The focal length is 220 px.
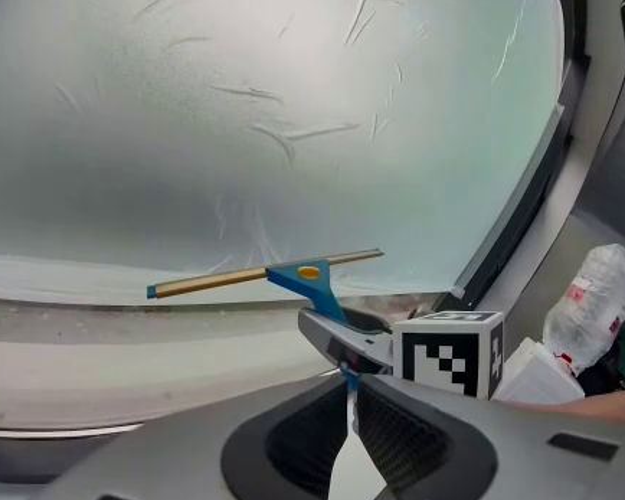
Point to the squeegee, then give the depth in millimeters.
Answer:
(270, 278), 260 millimeters

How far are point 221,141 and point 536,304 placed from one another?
2.272 metres

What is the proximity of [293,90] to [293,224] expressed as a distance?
14.9 cm

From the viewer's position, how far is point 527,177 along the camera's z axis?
762 mm

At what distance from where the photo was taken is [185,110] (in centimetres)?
15.7

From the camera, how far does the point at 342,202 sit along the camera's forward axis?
299 millimetres

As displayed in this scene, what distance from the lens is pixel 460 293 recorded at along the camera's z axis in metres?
0.951

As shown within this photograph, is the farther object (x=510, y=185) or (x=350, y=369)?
(x=510, y=185)

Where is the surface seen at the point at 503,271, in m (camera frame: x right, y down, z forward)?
(1.657, 0.161, 1.465)

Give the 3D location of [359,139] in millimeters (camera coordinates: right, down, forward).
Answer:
(55, -141, 257)

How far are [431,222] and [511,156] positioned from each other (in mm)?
529

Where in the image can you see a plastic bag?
(599,309)

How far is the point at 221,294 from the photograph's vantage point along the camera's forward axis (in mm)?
268

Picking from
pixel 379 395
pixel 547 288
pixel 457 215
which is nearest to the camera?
pixel 379 395

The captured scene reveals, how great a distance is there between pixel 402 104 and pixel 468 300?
1.096 m

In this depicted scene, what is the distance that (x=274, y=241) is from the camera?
0.275 m

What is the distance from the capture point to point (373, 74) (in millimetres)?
214

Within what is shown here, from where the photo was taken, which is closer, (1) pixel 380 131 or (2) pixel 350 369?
(2) pixel 350 369

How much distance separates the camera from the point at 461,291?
94.7 centimetres
